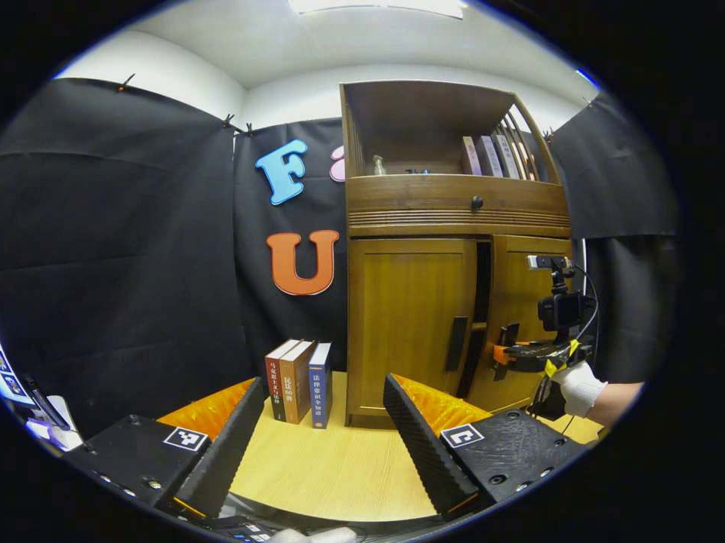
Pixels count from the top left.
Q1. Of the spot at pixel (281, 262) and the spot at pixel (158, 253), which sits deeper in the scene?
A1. spot at pixel (281, 262)

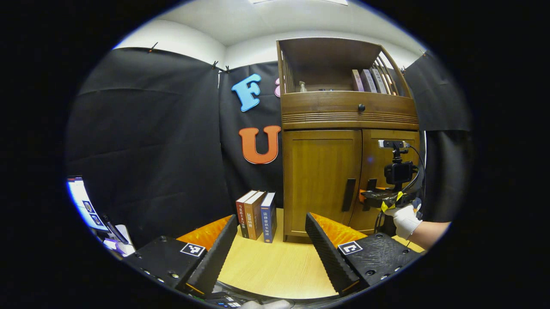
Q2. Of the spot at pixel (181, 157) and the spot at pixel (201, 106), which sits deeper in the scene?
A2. spot at pixel (201, 106)

